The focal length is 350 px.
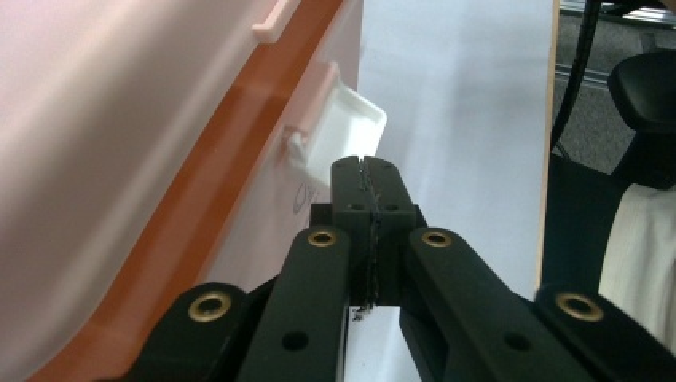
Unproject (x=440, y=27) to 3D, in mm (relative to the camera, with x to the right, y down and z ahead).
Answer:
(98, -156, 329)

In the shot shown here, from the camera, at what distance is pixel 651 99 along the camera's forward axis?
332mm

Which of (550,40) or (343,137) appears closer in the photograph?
(343,137)

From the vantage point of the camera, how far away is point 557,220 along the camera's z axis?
341 millimetres

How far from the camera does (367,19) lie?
336 millimetres

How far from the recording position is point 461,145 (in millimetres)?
265

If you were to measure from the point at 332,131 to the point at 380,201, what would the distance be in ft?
0.165

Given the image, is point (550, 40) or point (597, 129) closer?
point (550, 40)

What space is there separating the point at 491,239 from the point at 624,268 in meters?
0.171

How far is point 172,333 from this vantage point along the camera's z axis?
53 millimetres

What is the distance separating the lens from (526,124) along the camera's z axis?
27.4 centimetres

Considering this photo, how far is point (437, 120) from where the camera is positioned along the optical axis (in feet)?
0.908

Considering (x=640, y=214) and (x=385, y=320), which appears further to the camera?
(x=640, y=214)

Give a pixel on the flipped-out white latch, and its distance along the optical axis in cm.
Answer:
(343, 132), 13.4 cm

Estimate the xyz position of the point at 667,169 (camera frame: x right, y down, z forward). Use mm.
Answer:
(388, -26, 406)

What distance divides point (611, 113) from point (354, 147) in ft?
4.203

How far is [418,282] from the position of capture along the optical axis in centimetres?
7.0

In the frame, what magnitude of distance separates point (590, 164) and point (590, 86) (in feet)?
1.055
